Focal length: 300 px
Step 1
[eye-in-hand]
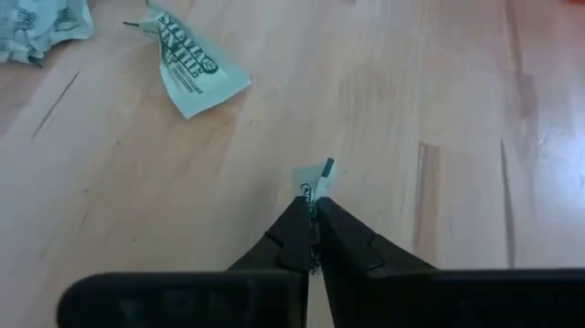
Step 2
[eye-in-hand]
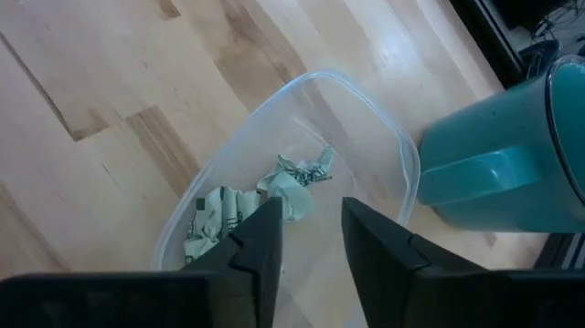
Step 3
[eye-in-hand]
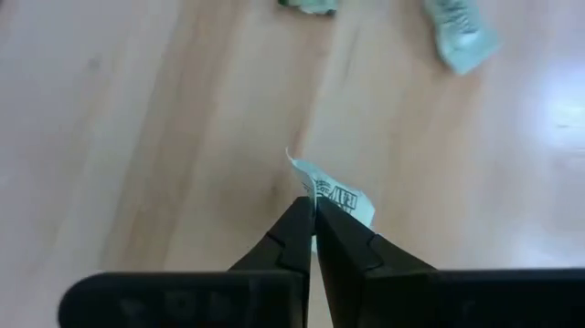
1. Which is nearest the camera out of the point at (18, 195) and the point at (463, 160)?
the point at (18, 195)
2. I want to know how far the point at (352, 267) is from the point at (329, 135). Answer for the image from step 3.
approx. 3.3 inches
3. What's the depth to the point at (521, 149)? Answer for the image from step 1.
approx. 6.0 inches
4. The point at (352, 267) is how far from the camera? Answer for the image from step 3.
approx. 2.7 inches
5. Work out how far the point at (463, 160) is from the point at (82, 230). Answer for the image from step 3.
approx. 7.1 inches
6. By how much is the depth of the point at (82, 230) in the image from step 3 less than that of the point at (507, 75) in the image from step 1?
2.0 inches
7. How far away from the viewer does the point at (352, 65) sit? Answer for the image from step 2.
approx. 9.2 inches
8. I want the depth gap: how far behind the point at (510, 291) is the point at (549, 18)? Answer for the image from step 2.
approx. 80.2 inches
